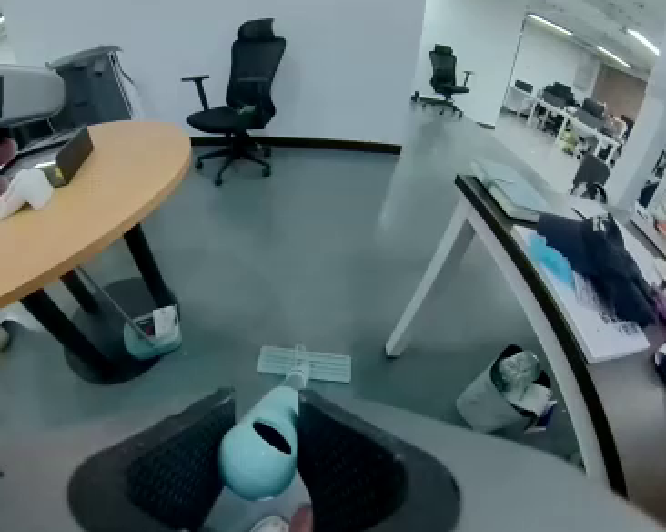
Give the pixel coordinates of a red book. I don't see the red book anywhere in the frame.
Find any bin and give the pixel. (515, 390)
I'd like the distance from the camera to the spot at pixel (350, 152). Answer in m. 2.49m
